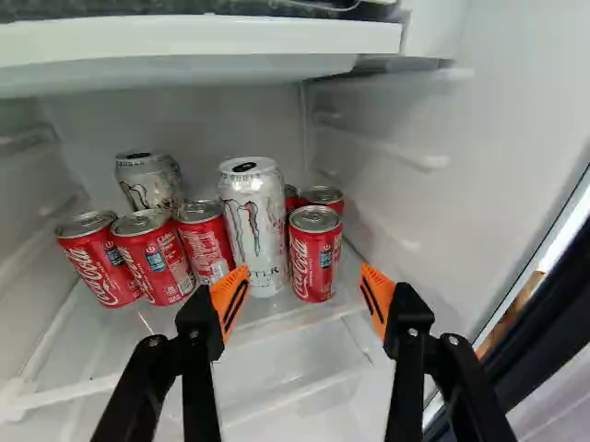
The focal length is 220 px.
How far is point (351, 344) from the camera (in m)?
0.393
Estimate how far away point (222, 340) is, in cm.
13.6
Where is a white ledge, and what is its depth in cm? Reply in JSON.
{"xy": [194, 42], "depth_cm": 10.9}
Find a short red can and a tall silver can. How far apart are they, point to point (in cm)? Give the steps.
Short red can: at (313, 253), depth ≈ 22.0 cm
Tall silver can: at (253, 226), depth ≈ 21.4 cm
Gap across the image ≈ 6.6 cm
Depth gap = 22.0 - 21.4 = 0.6 cm
Straight-line distance = sqrt(gap across the image^2 + depth gap^2) = sqrt(6.6^2 + 0.6^2) = 6.6 cm
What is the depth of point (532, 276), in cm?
15.2
